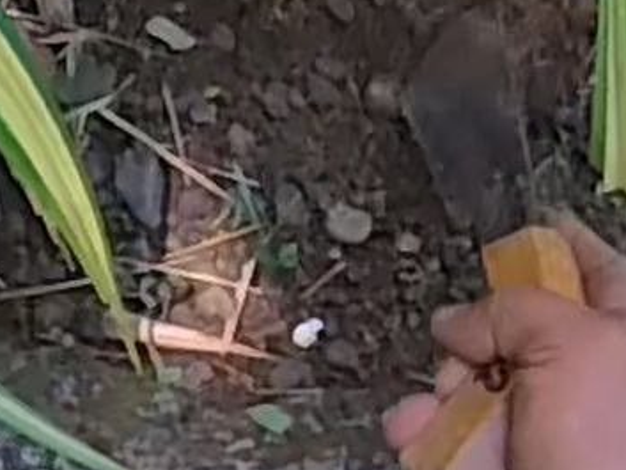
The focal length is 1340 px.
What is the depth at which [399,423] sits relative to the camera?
0.423 meters

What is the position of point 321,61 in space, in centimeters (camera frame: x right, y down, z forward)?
(0.4, -7.8, 60.0)

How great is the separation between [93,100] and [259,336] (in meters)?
0.122

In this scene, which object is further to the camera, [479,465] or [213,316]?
[213,316]

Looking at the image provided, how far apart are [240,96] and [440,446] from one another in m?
0.217

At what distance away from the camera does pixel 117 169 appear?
552mm

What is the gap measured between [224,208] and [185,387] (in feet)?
0.251

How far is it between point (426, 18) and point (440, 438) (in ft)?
0.828

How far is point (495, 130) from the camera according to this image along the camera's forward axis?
1.744ft

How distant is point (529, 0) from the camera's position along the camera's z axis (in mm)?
632

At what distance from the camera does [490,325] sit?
0.413 m

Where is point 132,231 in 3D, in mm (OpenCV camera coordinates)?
(-76, -1, 559)

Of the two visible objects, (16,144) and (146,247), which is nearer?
(16,144)

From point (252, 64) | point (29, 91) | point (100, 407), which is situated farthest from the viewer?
point (252, 64)

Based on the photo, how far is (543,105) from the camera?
62.2cm

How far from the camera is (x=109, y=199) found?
0.553m

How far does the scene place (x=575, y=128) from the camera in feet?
2.032

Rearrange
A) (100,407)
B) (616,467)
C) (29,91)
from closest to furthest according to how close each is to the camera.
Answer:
(616,467)
(29,91)
(100,407)

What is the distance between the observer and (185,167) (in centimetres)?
55.8

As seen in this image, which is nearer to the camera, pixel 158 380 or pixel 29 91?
pixel 29 91

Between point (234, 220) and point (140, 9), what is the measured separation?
0.100m

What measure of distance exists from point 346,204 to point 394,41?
3.08 inches

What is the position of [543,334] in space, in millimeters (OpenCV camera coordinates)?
(66, 28, 398)
